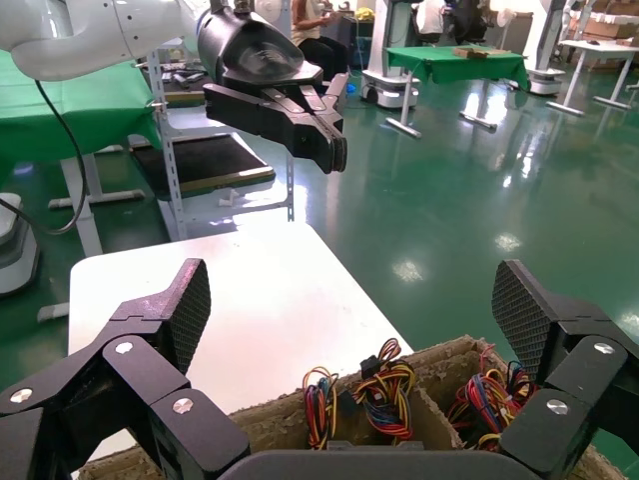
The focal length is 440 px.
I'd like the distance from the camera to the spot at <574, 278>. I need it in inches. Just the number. 88.6
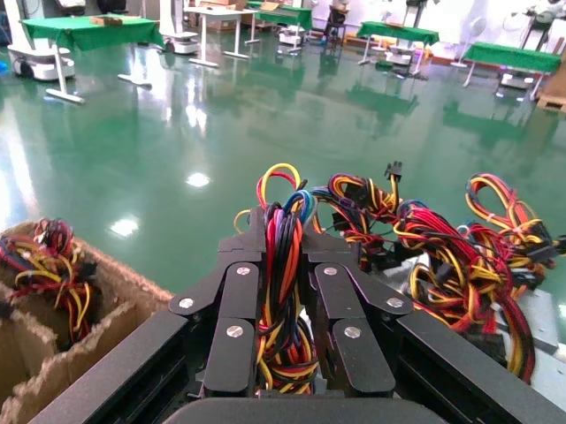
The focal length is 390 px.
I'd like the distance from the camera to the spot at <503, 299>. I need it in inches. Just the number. 12.1
